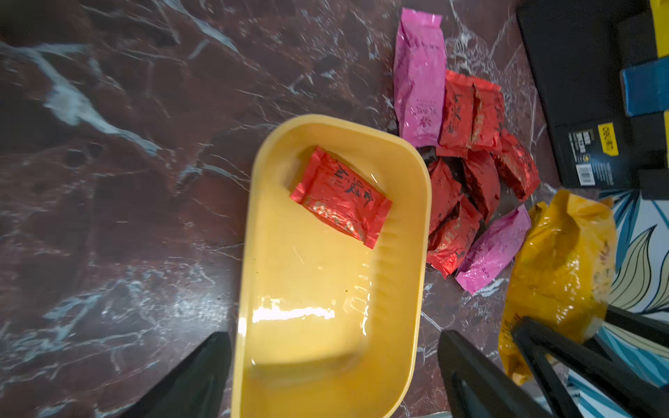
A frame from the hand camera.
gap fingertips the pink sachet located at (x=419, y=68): 10.5 inches
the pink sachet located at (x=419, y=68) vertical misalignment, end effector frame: up by 3.9 inches
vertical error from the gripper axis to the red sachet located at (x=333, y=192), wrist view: up by 0.1 inches
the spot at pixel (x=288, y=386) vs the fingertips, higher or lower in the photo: lower
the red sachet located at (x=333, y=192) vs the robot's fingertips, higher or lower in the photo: higher
